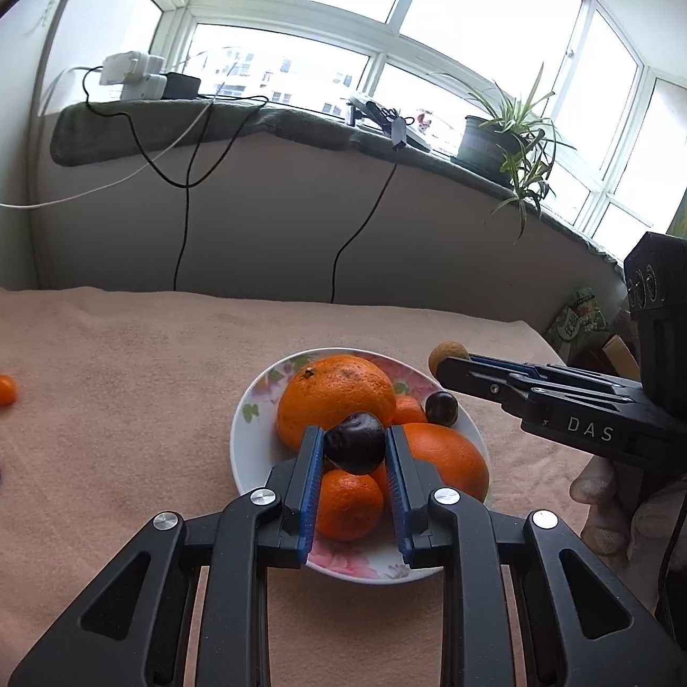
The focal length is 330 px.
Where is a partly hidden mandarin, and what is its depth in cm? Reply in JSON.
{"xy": [409, 409], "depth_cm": 22.3}
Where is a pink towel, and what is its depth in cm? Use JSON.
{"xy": [122, 370], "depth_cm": 20.8}
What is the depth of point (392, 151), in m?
0.391
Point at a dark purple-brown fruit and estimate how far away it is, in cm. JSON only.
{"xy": [356, 442], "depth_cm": 11.6}
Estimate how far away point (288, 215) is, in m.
0.407
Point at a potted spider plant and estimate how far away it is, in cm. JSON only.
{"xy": [508, 137], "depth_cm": 41.8}
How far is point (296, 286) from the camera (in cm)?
48.5
